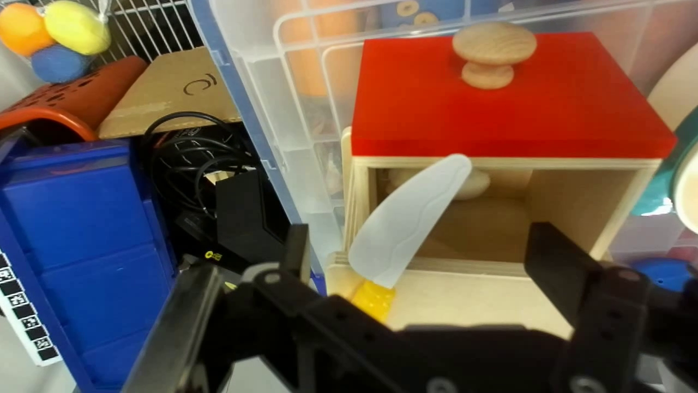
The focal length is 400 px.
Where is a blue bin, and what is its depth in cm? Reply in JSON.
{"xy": [82, 202], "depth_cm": 41.4}
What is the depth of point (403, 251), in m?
0.167
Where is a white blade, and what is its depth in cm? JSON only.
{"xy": [407, 223], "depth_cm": 15.8}
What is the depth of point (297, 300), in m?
0.099
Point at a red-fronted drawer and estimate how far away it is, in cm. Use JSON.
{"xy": [480, 119], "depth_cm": 15.6}
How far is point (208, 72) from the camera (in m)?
0.549
